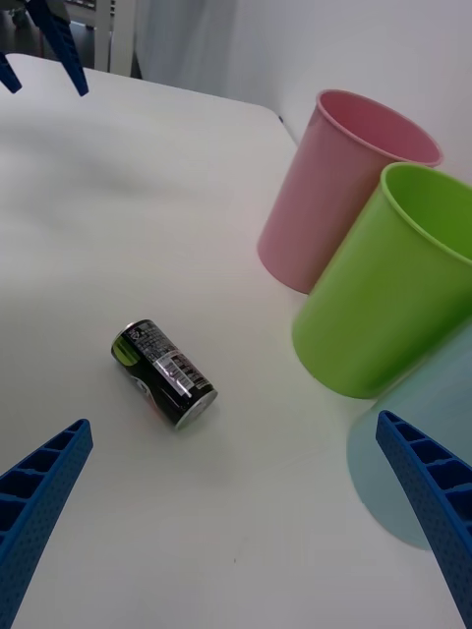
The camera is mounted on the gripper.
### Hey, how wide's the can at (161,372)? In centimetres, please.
5.0 cm

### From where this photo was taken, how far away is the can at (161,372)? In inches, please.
13.9 in

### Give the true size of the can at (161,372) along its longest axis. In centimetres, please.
10.9 cm

